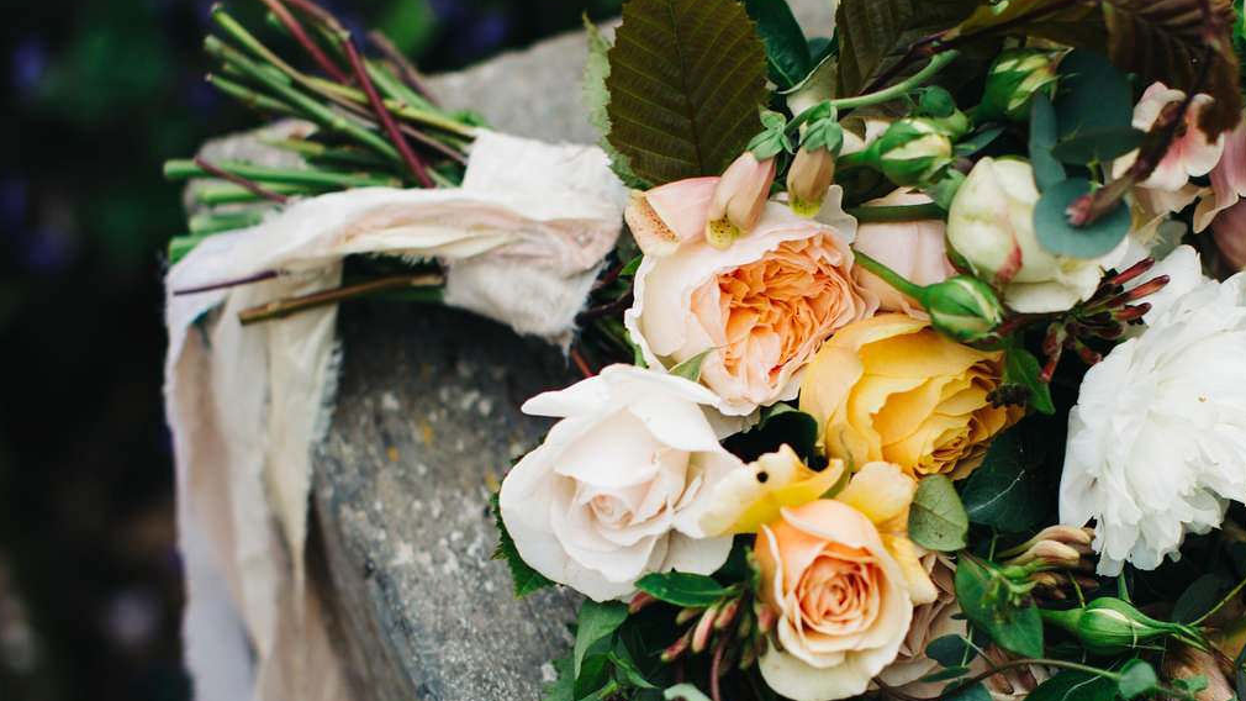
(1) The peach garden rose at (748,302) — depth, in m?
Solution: 0.555 m
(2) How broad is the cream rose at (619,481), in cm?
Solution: 6.9 cm
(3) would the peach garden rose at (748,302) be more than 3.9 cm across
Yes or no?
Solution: yes
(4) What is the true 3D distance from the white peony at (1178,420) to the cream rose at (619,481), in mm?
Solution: 164 mm
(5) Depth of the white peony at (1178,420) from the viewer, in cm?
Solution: 54.0 cm
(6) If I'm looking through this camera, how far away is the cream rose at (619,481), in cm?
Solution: 52.9 cm
